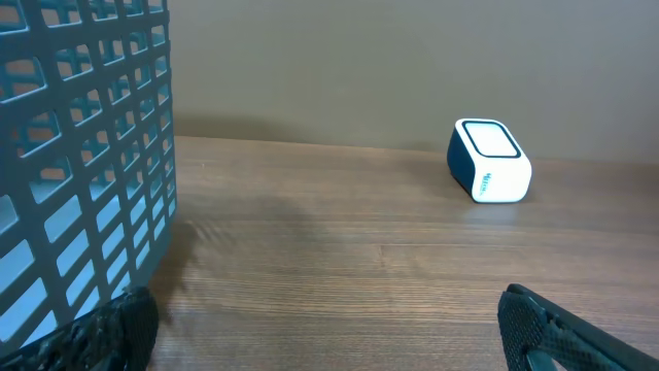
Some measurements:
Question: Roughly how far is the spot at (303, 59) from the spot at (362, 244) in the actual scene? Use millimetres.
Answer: About 333 millimetres

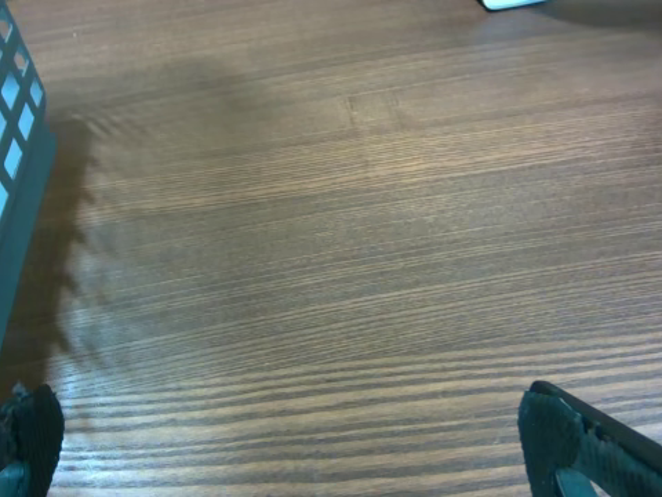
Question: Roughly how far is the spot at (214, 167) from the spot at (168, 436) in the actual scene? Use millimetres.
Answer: About 186 millimetres

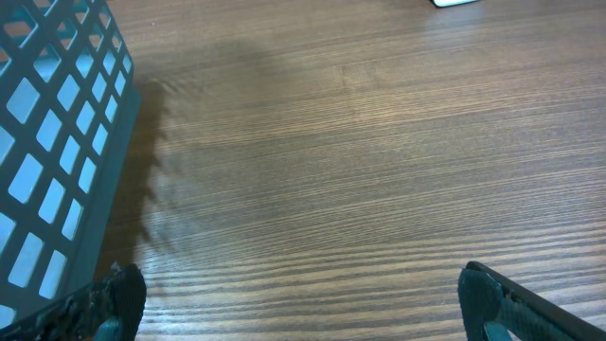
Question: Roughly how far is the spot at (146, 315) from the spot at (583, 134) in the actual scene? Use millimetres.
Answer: About 392 millimetres

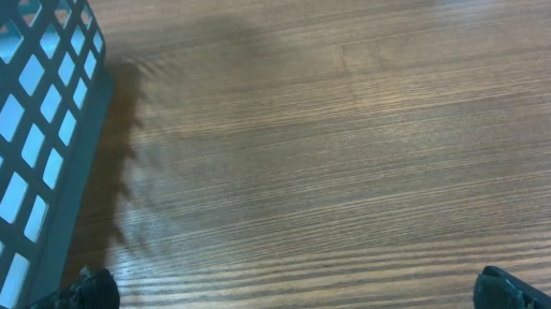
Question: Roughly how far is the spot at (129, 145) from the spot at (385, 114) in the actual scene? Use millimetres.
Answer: About 223 millimetres

